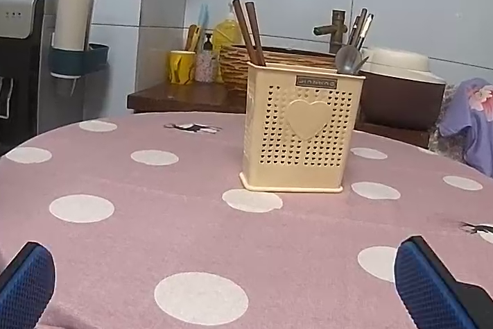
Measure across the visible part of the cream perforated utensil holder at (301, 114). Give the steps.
True size: about 13.8 cm
Opposite edges: (245, 126), (351, 133)
Size in the image = sqrt((351 - 245)^2 + (133 - 126)^2) = 106 px
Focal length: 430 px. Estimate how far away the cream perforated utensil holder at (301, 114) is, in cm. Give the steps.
Distance = focal length * true size / size in the image = 430 * 13.8 / 106 = 56.0 cm
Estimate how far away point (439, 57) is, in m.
1.37
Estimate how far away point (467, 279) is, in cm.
33.9
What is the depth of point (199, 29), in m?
1.46
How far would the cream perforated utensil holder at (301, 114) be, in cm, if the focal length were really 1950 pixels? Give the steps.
Distance = focal length * true size / size in the image = 1950 * 13.8 / 106 = 253.9 cm
